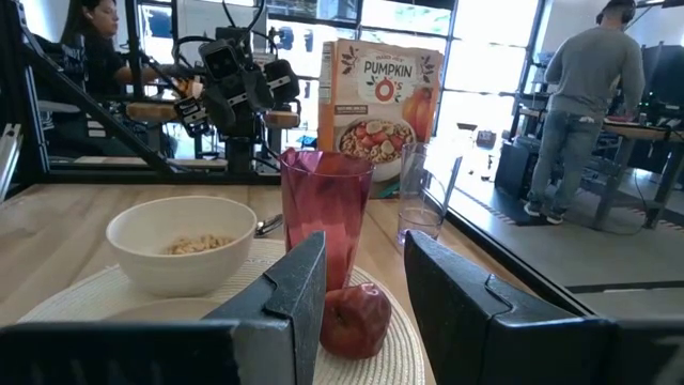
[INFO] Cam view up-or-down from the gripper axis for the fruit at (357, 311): down
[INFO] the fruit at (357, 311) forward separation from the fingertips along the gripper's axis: 10 centimeters
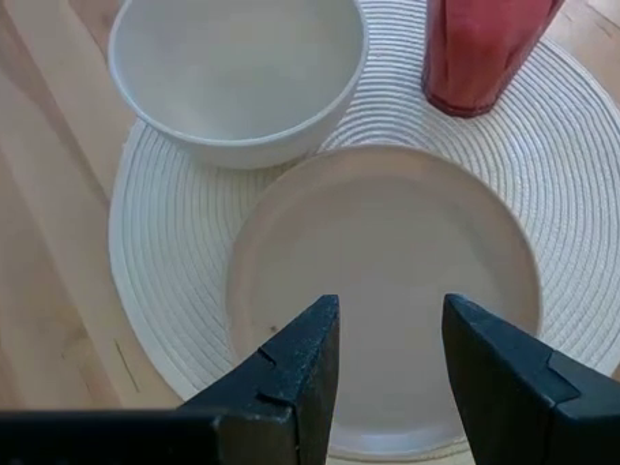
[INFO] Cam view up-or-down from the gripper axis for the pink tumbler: up
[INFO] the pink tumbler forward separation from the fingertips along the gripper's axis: 18 centimeters
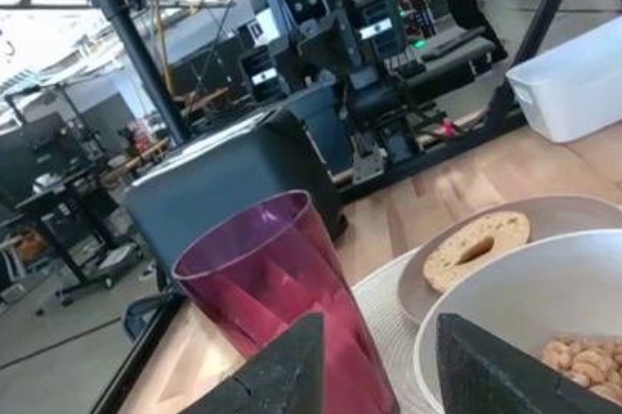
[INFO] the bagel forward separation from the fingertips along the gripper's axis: 31 centimeters
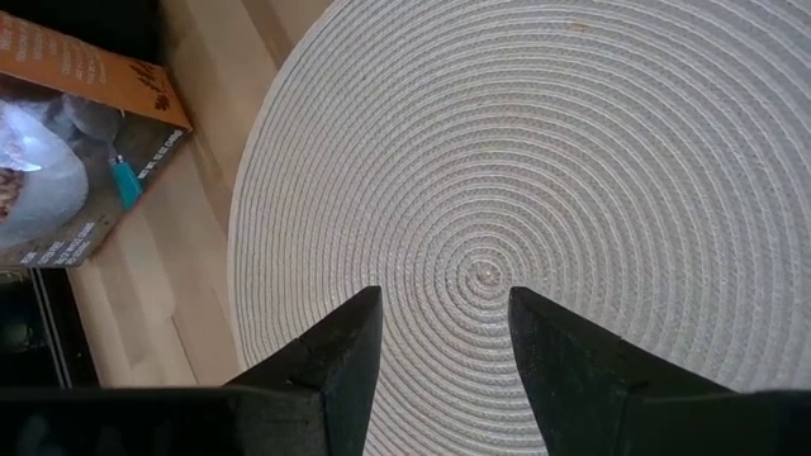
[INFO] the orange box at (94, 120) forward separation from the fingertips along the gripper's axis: 17 centimeters
